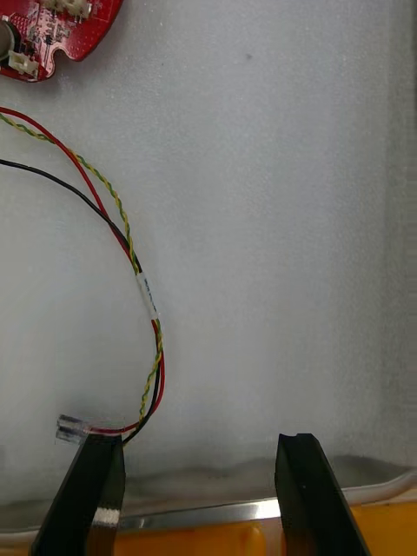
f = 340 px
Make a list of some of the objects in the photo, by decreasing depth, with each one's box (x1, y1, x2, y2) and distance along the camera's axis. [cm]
wire cable with connector: [0, 107, 165, 445]; 18.3 cm
red circuit board: [0, 0, 122, 83]; 13.9 cm

